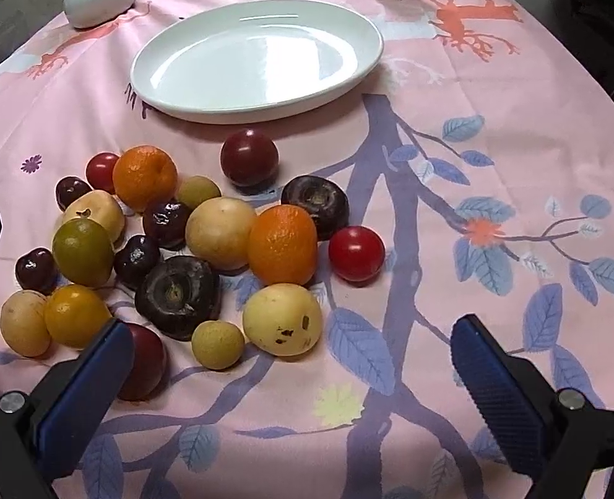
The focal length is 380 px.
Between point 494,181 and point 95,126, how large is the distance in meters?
0.365

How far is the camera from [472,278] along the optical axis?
8.30 inches

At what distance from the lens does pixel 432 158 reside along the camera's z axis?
0.273 metres

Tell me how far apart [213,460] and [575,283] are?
22.8cm

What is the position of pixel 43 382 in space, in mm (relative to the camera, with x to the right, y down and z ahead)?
(-60, 33, 69)

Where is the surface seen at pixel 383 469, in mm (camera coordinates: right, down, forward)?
(33, 95, 142)

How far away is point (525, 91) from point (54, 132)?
1.612 ft

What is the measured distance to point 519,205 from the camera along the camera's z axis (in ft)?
0.783

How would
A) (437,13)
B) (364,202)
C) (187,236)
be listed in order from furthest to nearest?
1. (437,13)
2. (364,202)
3. (187,236)

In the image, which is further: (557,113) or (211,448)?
(557,113)

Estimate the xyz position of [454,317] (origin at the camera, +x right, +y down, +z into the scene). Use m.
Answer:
(0.082, 0.039, 0.199)

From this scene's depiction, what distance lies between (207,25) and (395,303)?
15.49 inches

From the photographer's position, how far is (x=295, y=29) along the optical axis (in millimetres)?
397

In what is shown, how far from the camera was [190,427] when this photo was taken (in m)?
0.157

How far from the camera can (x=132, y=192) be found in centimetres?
23.8

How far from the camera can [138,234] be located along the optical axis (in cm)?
22.1

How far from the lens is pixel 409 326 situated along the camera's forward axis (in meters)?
0.200

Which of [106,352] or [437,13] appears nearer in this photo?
[106,352]

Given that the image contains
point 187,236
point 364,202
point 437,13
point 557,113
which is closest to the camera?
point 187,236

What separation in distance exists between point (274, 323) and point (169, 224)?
4.03 inches

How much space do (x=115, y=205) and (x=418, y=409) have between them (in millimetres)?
223

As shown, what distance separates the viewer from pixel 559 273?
0.671ft

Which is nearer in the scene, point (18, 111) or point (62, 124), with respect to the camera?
point (62, 124)
